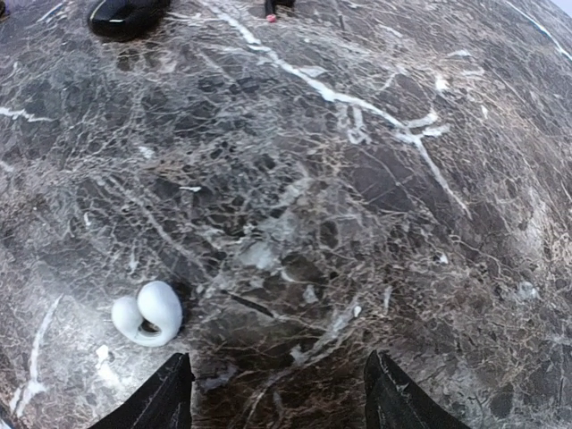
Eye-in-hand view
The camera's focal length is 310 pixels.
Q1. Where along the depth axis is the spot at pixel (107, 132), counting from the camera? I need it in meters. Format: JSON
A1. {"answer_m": 0.130}

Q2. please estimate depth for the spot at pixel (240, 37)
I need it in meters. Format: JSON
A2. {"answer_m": 0.150}

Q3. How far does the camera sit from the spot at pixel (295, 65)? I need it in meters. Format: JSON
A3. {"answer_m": 0.144}

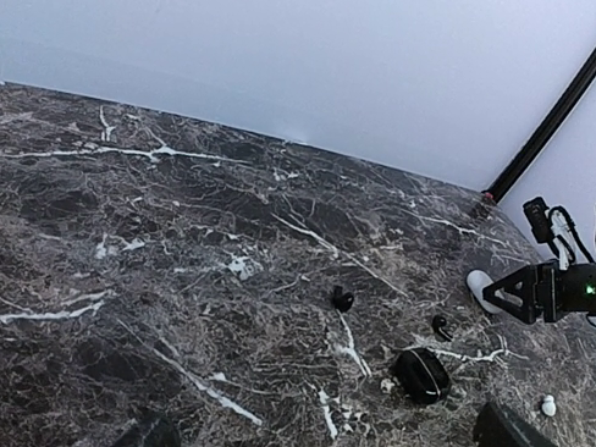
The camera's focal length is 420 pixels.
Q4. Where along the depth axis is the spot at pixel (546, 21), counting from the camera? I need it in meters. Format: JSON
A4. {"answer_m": 0.629}

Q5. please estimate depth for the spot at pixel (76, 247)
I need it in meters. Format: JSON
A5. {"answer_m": 0.282}

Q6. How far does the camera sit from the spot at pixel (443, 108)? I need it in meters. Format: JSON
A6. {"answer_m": 0.701}

